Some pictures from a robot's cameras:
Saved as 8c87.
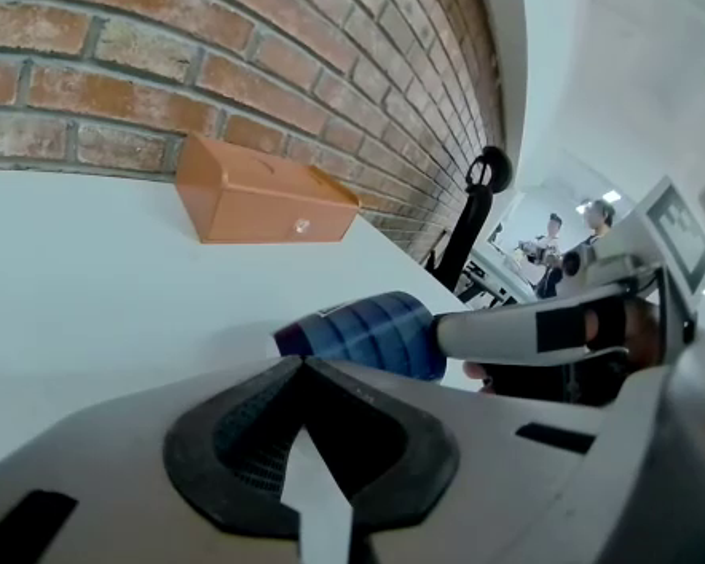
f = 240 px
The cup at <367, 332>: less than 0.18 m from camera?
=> Yes.
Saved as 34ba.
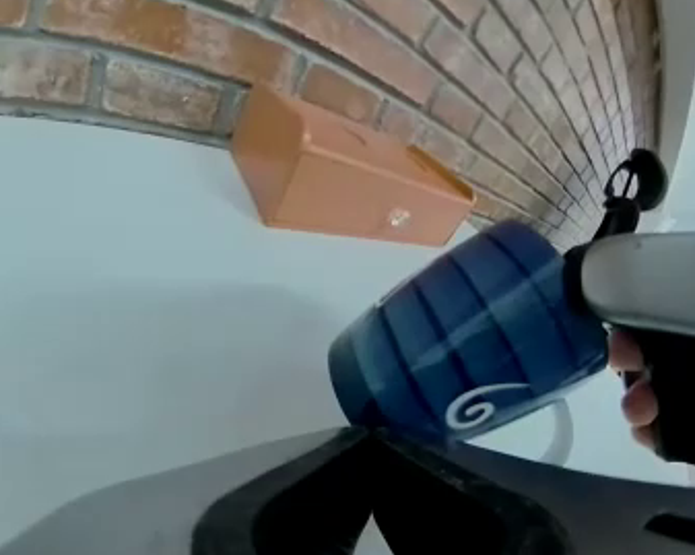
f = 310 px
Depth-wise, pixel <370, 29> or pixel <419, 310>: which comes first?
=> Pixel <419, 310>.
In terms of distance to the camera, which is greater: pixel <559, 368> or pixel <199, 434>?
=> Pixel <199, 434>.
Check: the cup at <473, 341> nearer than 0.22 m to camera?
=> Yes.
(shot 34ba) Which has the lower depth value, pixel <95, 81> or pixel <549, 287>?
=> Pixel <549, 287>.
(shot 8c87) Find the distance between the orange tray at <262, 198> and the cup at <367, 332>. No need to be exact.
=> 0.17 m.
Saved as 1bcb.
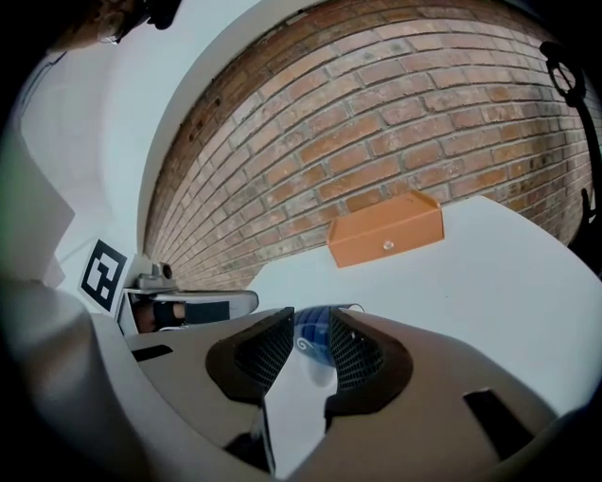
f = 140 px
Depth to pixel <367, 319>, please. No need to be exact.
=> 0.08 m.
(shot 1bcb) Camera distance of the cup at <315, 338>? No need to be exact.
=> 0.13 m.
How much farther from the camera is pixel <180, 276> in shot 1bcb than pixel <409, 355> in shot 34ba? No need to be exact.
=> 1.11 m.
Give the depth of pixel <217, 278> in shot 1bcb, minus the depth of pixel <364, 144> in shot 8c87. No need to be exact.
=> 0.40 m.
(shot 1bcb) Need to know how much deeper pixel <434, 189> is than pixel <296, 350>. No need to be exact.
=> 0.08 m.
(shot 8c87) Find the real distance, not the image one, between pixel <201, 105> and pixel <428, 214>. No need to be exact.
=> 1.09 m.
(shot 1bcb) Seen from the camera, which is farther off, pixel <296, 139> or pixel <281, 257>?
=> Pixel <281, 257>.
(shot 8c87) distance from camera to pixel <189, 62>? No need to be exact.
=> 0.16 m.
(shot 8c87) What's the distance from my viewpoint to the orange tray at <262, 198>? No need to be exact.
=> 0.22 m.
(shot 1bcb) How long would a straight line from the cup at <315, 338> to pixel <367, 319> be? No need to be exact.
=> 0.08 m.
